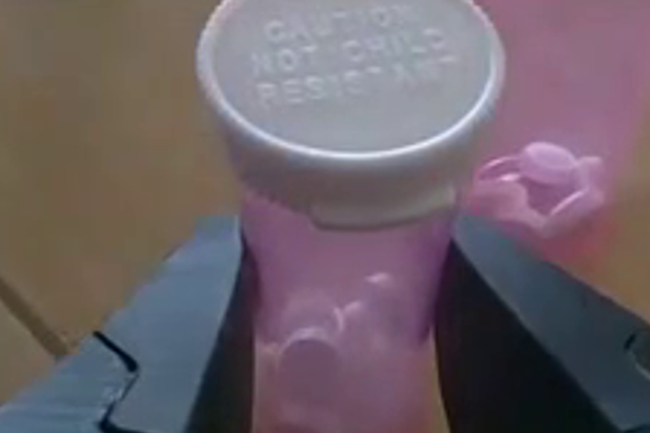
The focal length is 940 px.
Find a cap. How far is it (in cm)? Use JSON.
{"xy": [346, 53], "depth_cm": 8.2}
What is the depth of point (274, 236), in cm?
8.7
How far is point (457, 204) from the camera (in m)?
0.085
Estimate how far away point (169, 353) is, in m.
0.071
